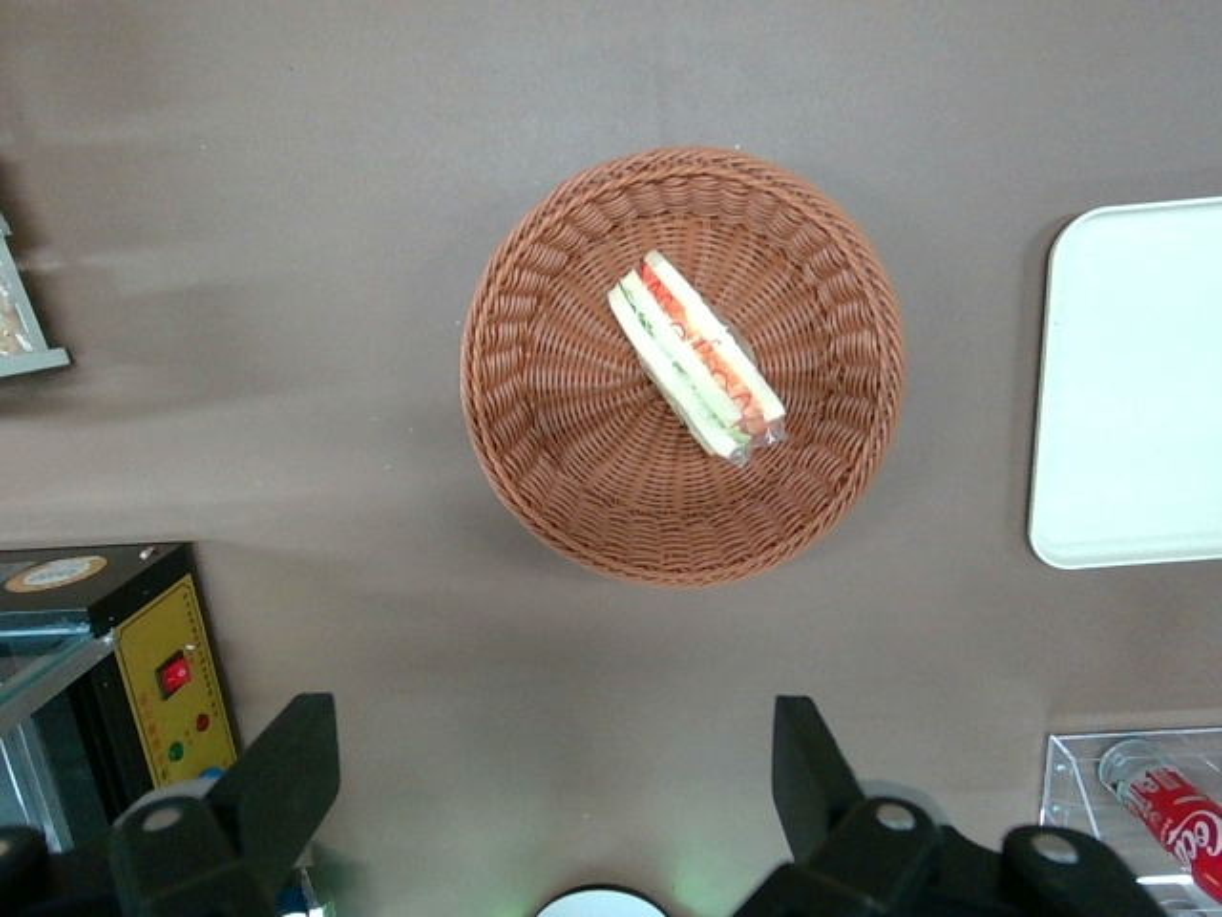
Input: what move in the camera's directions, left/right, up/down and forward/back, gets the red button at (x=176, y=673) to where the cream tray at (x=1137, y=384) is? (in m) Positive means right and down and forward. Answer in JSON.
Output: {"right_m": 0.712, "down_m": -0.216, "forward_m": -0.022}
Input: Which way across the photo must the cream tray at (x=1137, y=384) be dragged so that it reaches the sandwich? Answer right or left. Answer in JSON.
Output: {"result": "left"}
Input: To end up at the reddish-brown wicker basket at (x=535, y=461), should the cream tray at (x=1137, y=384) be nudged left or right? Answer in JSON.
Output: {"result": "left"}
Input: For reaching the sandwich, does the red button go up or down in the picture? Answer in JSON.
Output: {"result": "up"}
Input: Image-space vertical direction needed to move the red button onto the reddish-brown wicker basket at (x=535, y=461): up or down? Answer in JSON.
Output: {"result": "up"}
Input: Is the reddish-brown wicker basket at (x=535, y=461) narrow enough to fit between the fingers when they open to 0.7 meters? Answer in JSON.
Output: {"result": true}
